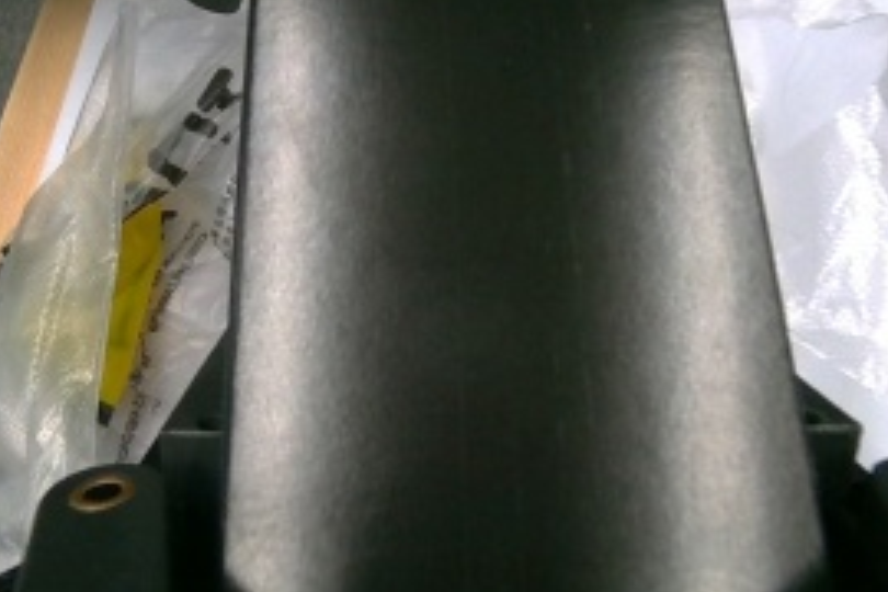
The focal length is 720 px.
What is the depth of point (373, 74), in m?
0.08
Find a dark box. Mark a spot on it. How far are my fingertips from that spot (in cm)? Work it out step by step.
Where the fingertips would meet: at (466, 347), depth ≈ 11.2 cm
Dark box: at (504, 277), depth ≈ 7.2 cm
Forward = object depth - fingertip depth = 7.2 - 11.2 = -4.0 cm
Right of the fingertips ≈ 0.1 cm
Down from the fingertips ≈ -0.9 cm
Total distance = √(forward² + right² + down²) = √((-4.0)² + 0.1² + (-0.9)²) = 4.1 cm
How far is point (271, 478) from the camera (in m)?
0.07
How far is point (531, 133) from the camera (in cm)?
7.7
